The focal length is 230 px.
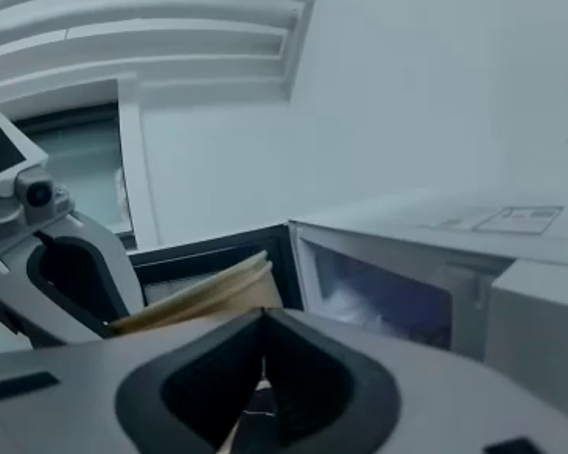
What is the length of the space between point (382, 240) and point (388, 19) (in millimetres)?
935

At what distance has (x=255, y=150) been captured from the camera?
4.324 ft

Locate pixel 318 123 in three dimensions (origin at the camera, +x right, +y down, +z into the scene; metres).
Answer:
(0.192, -0.556, 1.186)

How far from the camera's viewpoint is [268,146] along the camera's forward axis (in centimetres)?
134.8

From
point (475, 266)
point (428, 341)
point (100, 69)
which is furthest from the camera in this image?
point (100, 69)

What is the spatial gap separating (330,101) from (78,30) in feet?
4.60

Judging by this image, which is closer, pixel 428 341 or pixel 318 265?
pixel 428 341

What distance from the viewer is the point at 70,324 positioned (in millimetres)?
99

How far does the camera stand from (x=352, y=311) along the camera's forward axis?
431 millimetres

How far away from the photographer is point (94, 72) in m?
0.87

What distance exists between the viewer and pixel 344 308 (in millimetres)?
434

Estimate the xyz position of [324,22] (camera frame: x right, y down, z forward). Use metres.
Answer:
(0.218, -0.996, 0.893)

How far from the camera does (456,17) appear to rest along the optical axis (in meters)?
0.44

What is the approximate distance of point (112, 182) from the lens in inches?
48.31

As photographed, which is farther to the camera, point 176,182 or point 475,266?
point 176,182

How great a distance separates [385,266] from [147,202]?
1.17 metres

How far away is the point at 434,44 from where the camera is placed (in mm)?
539

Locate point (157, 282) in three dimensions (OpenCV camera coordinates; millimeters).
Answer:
(-214, 100, 373)

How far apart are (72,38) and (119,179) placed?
0.86 metres

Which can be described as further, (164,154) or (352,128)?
(164,154)

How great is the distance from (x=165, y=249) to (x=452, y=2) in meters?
0.99

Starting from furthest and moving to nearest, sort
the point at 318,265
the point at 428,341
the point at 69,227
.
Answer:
the point at 318,265
the point at 428,341
the point at 69,227

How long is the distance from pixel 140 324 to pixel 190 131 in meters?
1.27
